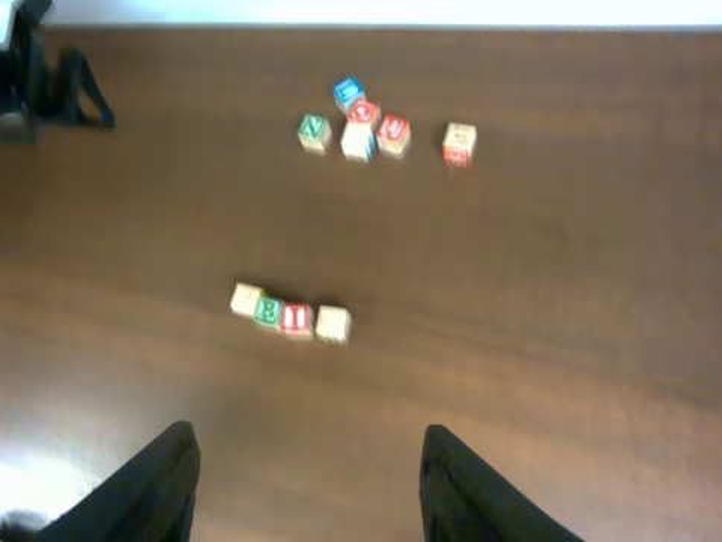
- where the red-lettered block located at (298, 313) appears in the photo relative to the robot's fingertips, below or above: above
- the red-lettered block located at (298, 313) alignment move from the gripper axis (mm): 10 to the left, 196 down
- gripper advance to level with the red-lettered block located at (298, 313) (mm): 397
